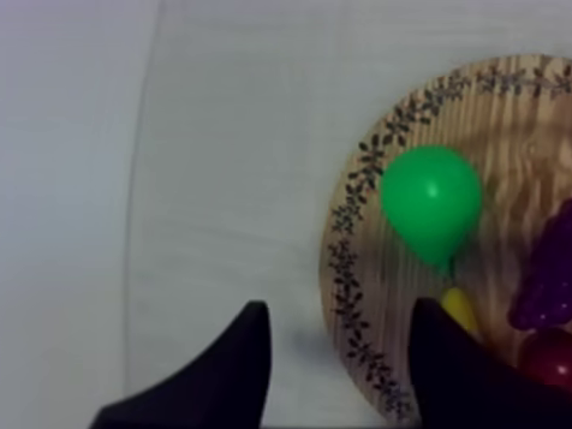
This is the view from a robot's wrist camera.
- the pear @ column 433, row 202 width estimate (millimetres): 75
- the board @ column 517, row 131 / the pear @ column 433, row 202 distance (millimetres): 99
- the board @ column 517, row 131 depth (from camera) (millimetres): 333
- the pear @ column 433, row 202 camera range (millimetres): 305
